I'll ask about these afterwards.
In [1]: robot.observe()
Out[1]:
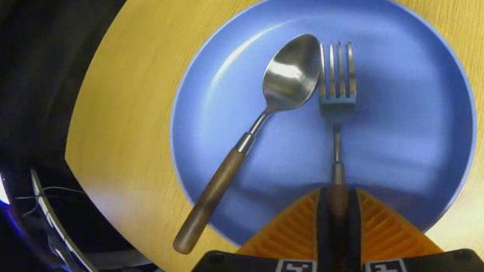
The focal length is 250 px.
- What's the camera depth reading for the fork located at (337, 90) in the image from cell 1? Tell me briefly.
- 145 mm, roughly.
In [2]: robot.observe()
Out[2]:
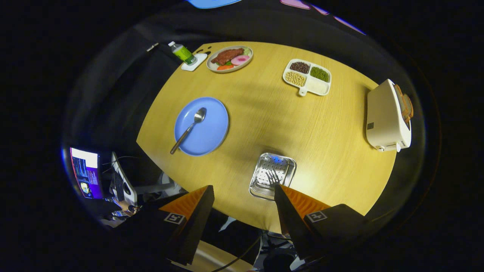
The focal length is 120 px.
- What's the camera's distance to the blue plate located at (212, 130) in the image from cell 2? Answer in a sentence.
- It's 356 mm away.
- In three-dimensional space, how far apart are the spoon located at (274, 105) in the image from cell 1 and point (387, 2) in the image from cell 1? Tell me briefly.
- Estimated: 110 mm.
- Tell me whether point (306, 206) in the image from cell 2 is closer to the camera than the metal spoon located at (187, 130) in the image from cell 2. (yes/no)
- yes
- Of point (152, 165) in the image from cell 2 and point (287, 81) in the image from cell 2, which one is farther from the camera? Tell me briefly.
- point (152, 165) in the image from cell 2
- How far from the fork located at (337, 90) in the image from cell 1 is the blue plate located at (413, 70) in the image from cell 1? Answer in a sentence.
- My estimate is 51 mm.
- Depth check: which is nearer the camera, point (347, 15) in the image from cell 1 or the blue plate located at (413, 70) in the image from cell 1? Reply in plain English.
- The blue plate located at (413, 70) in the image from cell 1, I think.
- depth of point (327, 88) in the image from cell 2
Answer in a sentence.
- The camera is 285 mm from point (327, 88) in the image from cell 2.
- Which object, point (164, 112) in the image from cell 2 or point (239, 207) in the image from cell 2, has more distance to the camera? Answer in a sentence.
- I think point (164, 112) in the image from cell 2.
